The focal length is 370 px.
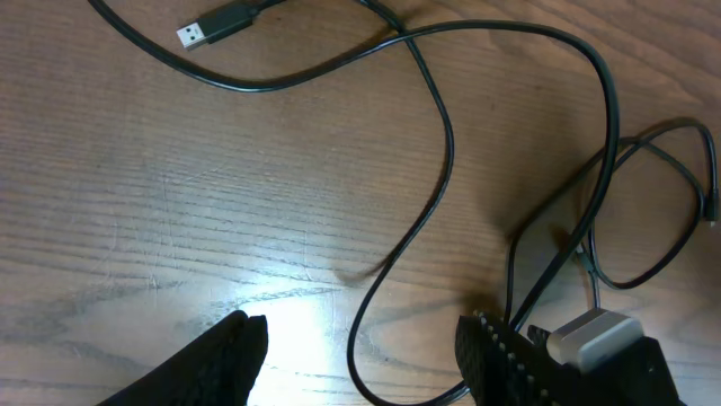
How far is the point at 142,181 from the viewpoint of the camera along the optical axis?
216mm

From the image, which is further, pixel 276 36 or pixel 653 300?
pixel 653 300

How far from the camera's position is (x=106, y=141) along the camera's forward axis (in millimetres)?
206

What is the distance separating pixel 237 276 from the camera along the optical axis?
24.4 centimetres

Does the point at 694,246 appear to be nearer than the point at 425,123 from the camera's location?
No

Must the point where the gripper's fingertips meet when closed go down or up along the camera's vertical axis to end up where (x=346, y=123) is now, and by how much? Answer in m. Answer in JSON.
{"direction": "up", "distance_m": 0.085}

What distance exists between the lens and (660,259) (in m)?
0.340

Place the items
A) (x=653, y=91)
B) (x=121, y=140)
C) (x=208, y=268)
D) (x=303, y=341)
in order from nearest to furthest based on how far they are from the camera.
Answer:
1. (x=121, y=140)
2. (x=208, y=268)
3. (x=303, y=341)
4. (x=653, y=91)

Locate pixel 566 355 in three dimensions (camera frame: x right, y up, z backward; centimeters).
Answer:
(10.0, -7.5, -17.9)

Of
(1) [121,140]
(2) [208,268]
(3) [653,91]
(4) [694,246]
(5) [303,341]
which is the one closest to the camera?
(1) [121,140]

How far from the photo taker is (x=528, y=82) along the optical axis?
261 mm

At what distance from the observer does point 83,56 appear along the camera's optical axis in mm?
193

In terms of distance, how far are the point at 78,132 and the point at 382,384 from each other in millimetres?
271

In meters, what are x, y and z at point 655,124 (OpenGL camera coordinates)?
(0.241, 0.065, -0.300)

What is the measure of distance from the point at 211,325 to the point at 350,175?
139 mm

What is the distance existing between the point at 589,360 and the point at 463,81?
18.0 centimetres

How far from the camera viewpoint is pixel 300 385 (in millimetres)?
277

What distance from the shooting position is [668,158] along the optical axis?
0.310 metres

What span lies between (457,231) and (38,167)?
0.873 ft

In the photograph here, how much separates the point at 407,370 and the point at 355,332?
61mm

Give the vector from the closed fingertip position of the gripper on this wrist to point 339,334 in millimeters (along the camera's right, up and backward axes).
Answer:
(-17, -65, -179)

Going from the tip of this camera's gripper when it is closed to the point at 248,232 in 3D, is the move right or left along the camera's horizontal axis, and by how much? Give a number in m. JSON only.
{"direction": "left", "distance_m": 0.074}

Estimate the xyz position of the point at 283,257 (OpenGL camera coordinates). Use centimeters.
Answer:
(-5.5, -3.7, -24.9)

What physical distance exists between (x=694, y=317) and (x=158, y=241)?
1.635 ft

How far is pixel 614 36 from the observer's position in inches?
10.61

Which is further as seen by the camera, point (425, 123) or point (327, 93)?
point (425, 123)

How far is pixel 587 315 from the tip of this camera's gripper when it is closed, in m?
0.162
